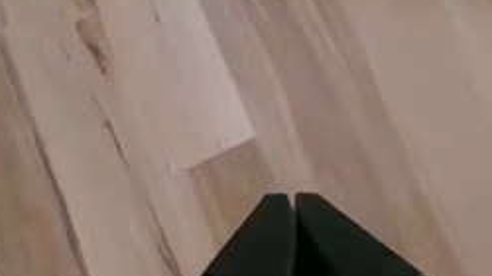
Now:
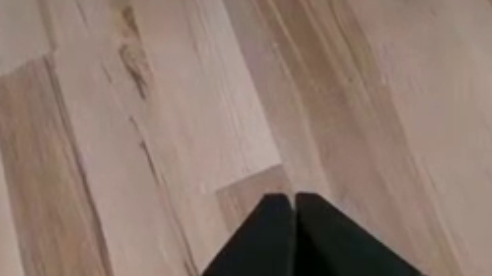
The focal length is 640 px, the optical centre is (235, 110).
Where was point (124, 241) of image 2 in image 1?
[95, 228]
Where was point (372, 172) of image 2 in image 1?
[351, 142]
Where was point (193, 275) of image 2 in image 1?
[167, 259]
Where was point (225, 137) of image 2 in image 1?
[194, 112]
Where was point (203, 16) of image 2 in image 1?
out of view
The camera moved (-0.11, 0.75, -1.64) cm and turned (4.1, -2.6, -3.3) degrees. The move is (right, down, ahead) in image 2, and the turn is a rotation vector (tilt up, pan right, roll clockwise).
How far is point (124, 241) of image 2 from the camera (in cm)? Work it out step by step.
Match in image 1: (95, 228)
Lens distortion: small
Corrected for the turn = (95, 228) rotated by (-4.1, 2.6, 3.3) degrees = (115, 267)
Shift in y = 267 − 241 = 26 px
Pixels from centre = 267 − 110 = 157 px
Depth = (focal length × move down − pixels from centre × move ahead) / shift = (640 × 0.75 − 157 × (-1.64)) / 26 = (480 − (-257.48)) / 26 = 737.48 / 26 = 28.4 cm
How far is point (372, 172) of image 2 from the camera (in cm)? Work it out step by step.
Match in image 1: (351, 142)
Lens distortion: small
Corrected for the turn = (351, 142) rotated by (-4.1, 2.6, 3.3) degrees = (379, 196)
Shift in y = 196 − 172 = 24 px
Pixels from centre = 196 − 110 = 86 px
Depth = (focal length × move down − pixels from centre × move ahead) / shift = (640 × 0.75 − 86 × (-1.64)) / 24 = (480 − (-141.04)) / 24 = 621.04 / 24 = 25.9 cm
